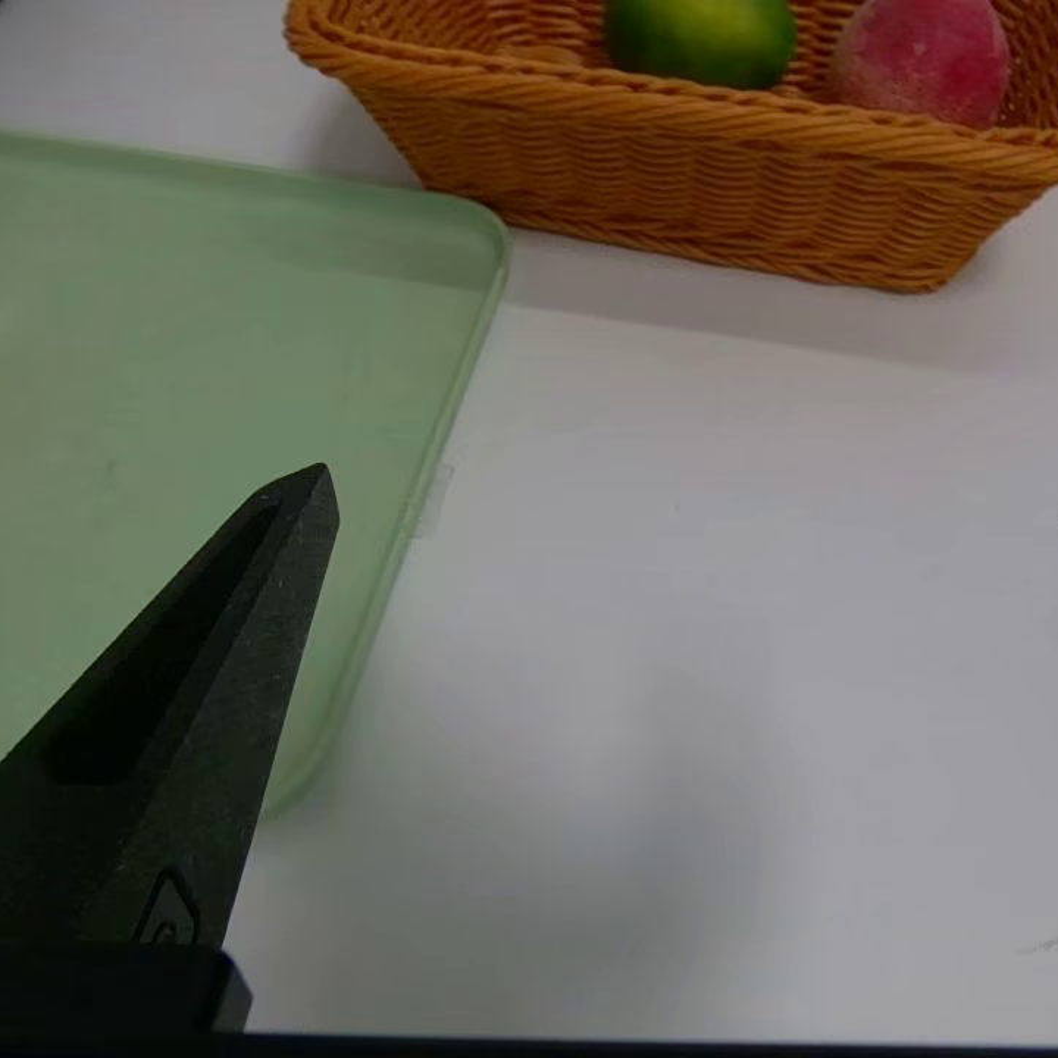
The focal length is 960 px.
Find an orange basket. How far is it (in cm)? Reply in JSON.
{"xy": [776, 181], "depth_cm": 33.7}
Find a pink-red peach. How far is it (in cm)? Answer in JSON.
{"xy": [920, 60], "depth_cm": 35.8}
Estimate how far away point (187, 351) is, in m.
0.347
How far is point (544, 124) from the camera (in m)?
0.328
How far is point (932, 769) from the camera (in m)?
0.270
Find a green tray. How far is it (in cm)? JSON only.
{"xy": [228, 313], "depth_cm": 35.9}
